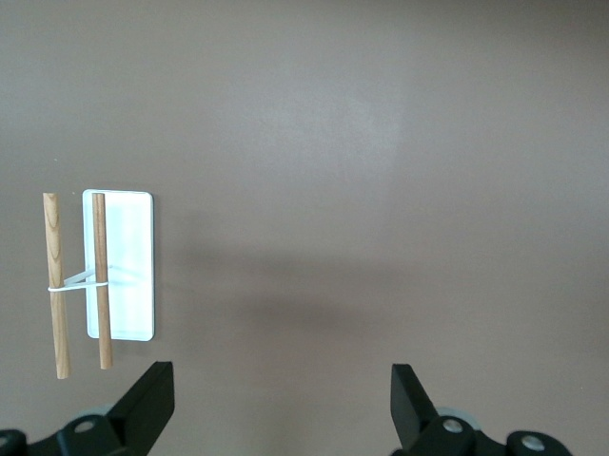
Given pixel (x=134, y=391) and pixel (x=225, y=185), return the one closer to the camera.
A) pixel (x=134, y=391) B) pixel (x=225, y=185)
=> A
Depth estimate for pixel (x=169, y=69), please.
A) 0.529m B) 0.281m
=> A
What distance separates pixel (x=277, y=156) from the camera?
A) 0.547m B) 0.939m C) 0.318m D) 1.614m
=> A
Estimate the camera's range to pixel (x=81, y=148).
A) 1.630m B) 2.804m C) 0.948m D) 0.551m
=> D
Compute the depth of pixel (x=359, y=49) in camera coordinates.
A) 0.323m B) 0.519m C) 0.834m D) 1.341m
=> B
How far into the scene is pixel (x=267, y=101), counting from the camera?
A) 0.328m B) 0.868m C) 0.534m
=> C
